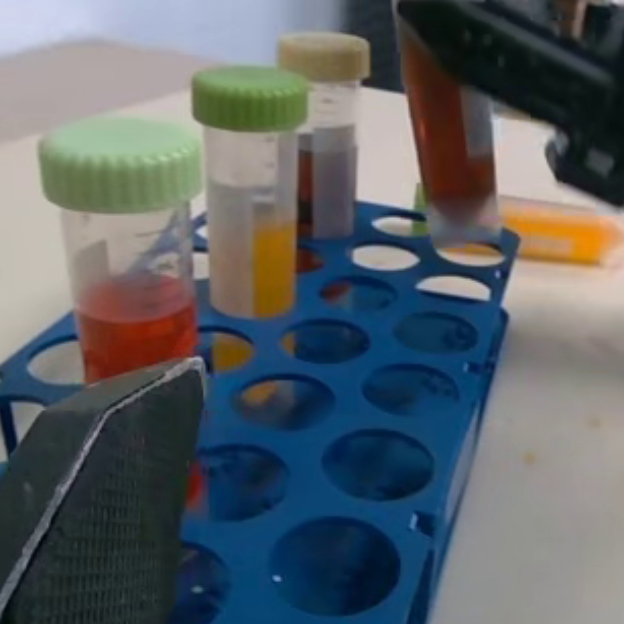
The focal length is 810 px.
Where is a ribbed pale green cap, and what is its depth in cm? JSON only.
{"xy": [108, 165], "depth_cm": 16.6}
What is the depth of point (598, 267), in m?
0.425
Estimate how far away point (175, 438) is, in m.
0.090
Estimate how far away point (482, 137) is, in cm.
28.3
